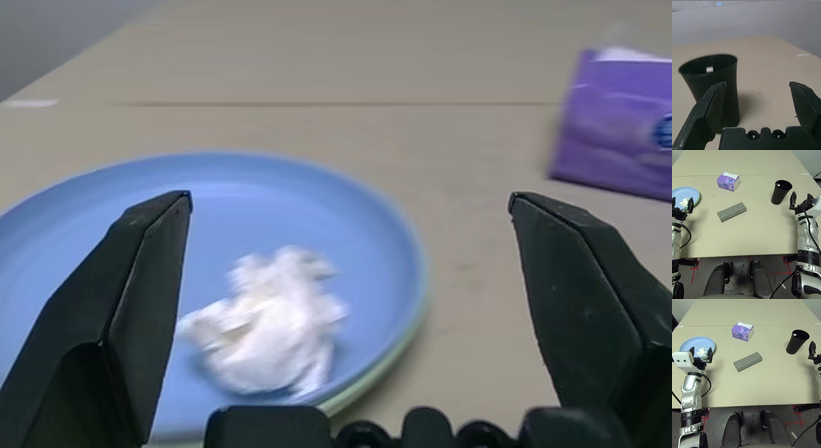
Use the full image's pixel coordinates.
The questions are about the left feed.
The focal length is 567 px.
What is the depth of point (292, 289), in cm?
18.9
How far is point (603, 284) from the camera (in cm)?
8.8
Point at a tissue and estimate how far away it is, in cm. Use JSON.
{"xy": [264, 318], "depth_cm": 18.5}
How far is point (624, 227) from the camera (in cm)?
30.2
